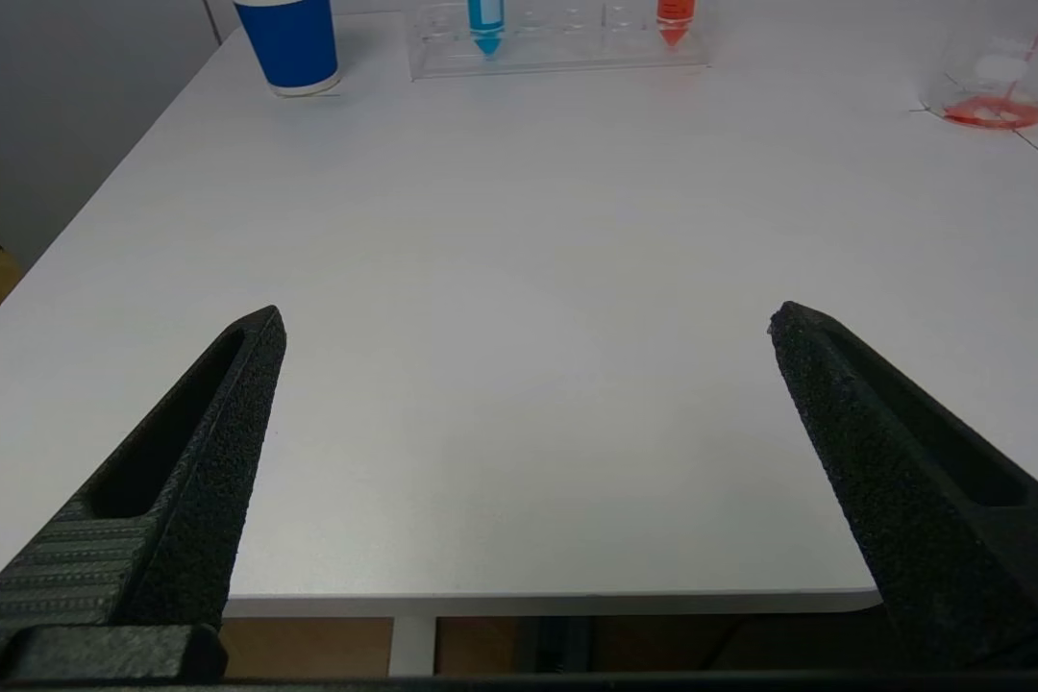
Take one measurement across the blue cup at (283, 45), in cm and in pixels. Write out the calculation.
Real size ≈ 6.2 cm
Endpoints: (254, 49), (334, 40)
Size in pixels = √((334 - 254)² + (49 - 40)²) = 81 px
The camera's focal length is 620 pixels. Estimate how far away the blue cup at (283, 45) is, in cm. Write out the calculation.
Distance from the camera = focal length · real size / size in pixels = 620 · 6.2 / 81 = 47.5 cm
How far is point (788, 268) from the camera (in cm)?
32.5
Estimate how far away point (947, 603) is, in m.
0.07
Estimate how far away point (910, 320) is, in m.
0.29
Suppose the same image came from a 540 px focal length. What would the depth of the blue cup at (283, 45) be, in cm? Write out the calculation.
Distance from the camera = focal length · real size / size in pixels = 540 · 6.2 / 81 = 41.3 cm
